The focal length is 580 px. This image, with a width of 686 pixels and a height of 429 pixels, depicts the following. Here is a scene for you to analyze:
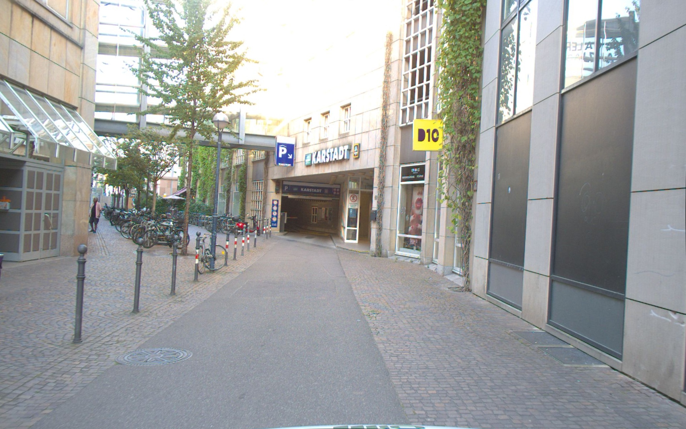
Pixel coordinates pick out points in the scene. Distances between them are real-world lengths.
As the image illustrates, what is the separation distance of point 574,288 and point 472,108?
5930 millimetres

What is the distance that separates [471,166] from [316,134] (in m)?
17.3

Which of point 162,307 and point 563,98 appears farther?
point 162,307

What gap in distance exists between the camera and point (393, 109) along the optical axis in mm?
21377

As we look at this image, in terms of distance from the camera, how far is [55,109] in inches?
576

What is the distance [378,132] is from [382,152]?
1074 millimetres

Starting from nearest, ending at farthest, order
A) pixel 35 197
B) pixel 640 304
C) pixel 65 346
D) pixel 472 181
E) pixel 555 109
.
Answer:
pixel 640 304, pixel 65 346, pixel 555 109, pixel 472 181, pixel 35 197

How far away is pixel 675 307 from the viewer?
197 inches

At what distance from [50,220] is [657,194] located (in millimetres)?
14287

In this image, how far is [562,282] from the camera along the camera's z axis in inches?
297

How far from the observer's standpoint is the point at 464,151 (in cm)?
1247

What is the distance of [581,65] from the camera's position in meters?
7.27

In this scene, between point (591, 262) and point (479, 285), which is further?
point (479, 285)

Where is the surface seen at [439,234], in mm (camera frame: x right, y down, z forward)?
(2898, 708, 18367)

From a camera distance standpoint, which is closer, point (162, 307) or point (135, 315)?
point (135, 315)

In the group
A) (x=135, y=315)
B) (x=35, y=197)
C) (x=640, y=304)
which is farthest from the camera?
(x=35, y=197)

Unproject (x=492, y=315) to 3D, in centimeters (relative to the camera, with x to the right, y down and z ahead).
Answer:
(223, 154, 896)

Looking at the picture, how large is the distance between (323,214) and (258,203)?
4744 millimetres

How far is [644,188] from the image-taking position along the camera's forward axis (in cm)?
560

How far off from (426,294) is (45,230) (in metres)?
10.1

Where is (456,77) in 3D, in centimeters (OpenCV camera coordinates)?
(233, -275, 1244)

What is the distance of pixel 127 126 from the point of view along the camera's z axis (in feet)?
87.9

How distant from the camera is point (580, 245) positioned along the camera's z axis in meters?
7.00
